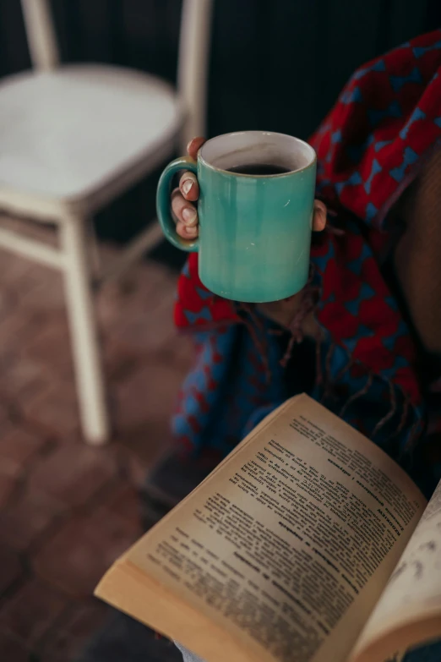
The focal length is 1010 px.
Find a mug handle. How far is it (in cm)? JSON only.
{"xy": [166, 204], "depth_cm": 64.2}
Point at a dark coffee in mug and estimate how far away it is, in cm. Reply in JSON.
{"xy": [258, 169], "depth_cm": 62.4}
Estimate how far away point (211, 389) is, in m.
0.792
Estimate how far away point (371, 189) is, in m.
0.657
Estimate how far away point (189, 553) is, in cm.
53.1
